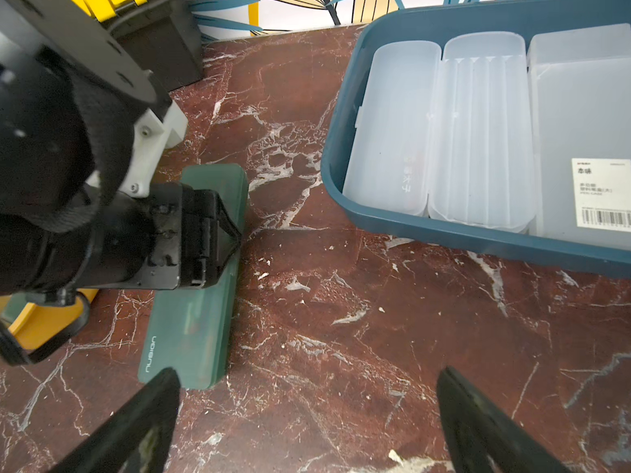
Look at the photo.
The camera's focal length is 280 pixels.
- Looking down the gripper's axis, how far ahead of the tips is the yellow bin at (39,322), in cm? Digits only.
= 14
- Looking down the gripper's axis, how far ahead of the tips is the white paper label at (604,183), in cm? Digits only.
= 13
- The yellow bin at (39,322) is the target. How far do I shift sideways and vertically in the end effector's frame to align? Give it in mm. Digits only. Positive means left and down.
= [+264, +114]
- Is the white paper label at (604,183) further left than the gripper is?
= no
